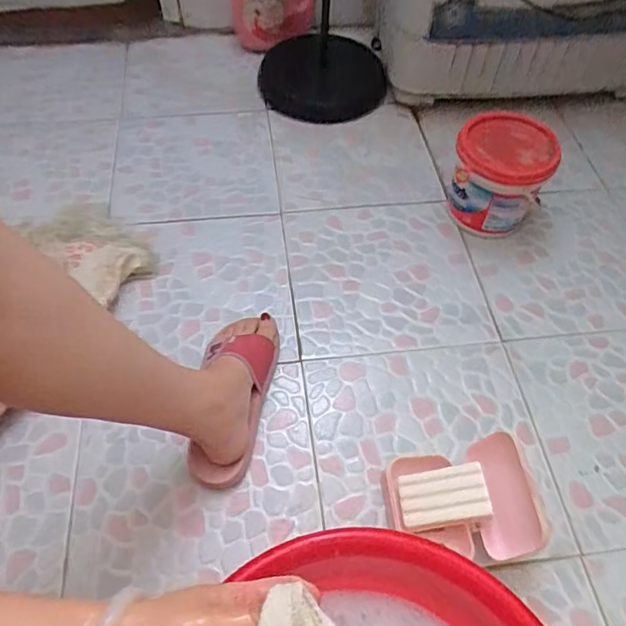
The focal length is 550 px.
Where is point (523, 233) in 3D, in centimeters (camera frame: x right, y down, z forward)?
(34.7, -13.1, 91.2)

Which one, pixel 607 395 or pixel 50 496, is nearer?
pixel 50 496

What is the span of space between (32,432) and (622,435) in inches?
29.87

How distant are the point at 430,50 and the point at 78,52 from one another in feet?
2.086

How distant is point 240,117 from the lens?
3.486 ft

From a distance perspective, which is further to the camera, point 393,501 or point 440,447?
point 440,447

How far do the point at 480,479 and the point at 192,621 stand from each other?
15.59 inches

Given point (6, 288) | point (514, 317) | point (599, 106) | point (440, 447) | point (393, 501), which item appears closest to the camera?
point (6, 288)

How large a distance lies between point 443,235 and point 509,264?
4.57 inches

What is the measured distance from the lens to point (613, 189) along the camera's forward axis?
1.002m

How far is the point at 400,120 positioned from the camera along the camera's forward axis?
3.551ft

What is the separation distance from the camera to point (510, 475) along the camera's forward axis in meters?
0.619

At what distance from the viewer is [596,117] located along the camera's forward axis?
43.24 inches

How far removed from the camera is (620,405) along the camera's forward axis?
74.5 cm

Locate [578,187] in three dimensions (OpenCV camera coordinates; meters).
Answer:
(0.481, -0.228, 1.004)

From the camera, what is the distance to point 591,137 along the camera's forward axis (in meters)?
1.076

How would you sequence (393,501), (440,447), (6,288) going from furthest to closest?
(440,447)
(393,501)
(6,288)

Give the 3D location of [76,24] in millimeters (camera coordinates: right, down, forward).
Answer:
(-435, -531, 1019)

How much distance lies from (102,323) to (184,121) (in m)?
0.698

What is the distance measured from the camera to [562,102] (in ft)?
3.635

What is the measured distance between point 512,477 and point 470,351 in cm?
21.7

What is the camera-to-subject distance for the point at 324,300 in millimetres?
835

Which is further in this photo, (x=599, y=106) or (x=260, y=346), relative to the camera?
(x=599, y=106)
